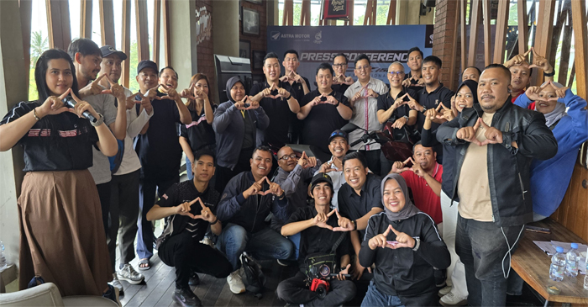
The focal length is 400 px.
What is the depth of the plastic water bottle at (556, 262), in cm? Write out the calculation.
Edge pixels: (560, 246), (555, 281)
Actual size: about 19.4 cm
Size in pixels = sqrt((560 - 555)^2 + (281 - 246)^2) = 35 px
Depth = focal length * actual size / size in pixels = 400 * 19.4 / 35 = 221.7 cm
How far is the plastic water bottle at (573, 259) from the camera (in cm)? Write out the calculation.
Edge pixels: (573, 242), (572, 277)
Actual size: about 19.3 cm
Size in pixels = sqrt((573 - 572)^2 + (277 - 242)^2) = 35 px
Depth = focal length * actual size / size in pixels = 400 * 19.3 / 35 = 220.6 cm
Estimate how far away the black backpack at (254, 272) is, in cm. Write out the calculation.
Edge pixels: (250, 255), (258, 298)
Actual size: about 35.6 cm
Size in pixels = sqrt((258 - 250)^2 + (298 - 255)^2) = 44 px
Depth = focal length * actual size / size in pixels = 400 * 35.6 / 44 = 323.6 cm
